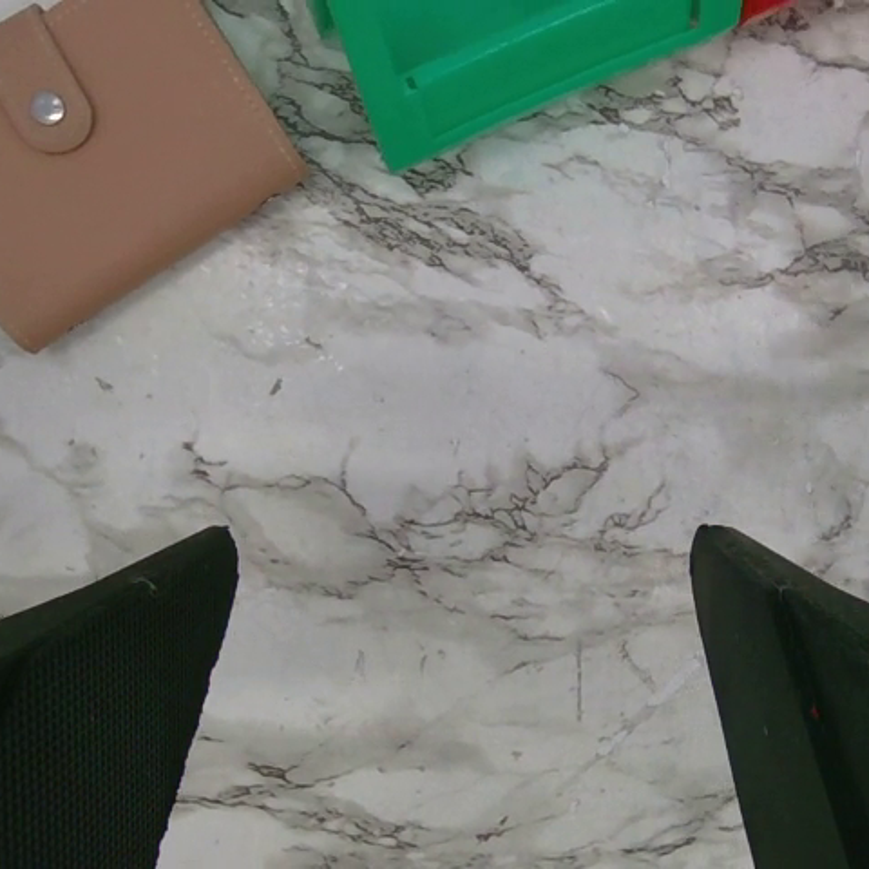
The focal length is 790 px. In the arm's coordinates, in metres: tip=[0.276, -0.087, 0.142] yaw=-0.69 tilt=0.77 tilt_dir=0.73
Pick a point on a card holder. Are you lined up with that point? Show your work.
Card holder: pixel (75, 158)
Going straight down, the gripper lands at: (420, 454)
Offset right in the image ≈ -0.102 m
Offset up in the image ≈ 0.092 m
Image right, in the arm's axes = (cos(yaw), sin(yaw)) = (cos(-0.69), sin(-0.69)) = (0.771, -0.637)
Image up, in the arm's axes = (-sin(yaw), cos(yaw)) = (0.637, 0.771)
Move = offset right × image right + offset up × image up = -0.102 × (0.771, -0.637) + 0.092 × (0.637, 0.771) = (-0.020, 0.136) m
Goal = tip + move = (0.276, -0.087) + (-0.020, 0.136) = (0.256, 0.049) m
Distance to move = √((-0.020)² + 0.136²) = 0.137 m
Lined up (within 0.02 m)? 0.137 ≥ 0.02, so no
